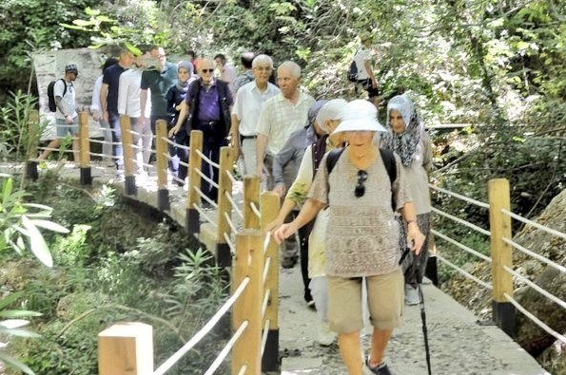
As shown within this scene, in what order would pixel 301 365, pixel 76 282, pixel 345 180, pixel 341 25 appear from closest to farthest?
1. pixel 345 180
2. pixel 301 365
3. pixel 76 282
4. pixel 341 25

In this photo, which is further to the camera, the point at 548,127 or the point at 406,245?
the point at 548,127

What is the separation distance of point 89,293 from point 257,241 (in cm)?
586

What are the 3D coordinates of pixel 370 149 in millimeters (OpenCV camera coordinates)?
(479, -208, 4946)

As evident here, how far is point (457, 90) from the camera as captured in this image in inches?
452

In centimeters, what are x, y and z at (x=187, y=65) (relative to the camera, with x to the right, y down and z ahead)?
(-120, -154, 1154)

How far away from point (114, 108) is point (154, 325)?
5.07 meters

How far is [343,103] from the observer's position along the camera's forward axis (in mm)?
5945

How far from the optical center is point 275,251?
5821 mm

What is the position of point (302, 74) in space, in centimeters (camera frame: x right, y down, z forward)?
(27, -163, 1302)

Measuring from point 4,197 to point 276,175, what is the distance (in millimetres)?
3484

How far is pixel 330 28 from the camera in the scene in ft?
44.4

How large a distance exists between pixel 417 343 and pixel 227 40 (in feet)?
38.2

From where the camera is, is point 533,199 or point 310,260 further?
point 533,199

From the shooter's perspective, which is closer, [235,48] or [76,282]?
[76,282]

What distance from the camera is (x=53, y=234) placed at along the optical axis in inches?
488

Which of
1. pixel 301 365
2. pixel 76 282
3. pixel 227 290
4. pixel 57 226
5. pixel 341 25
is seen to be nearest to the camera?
pixel 57 226

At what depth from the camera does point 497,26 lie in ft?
33.5

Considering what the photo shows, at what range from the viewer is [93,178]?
1408 centimetres

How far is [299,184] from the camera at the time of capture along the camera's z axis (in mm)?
5618

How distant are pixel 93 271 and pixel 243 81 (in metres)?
2.84

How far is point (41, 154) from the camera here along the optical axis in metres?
15.1

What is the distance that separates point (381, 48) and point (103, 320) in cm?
464
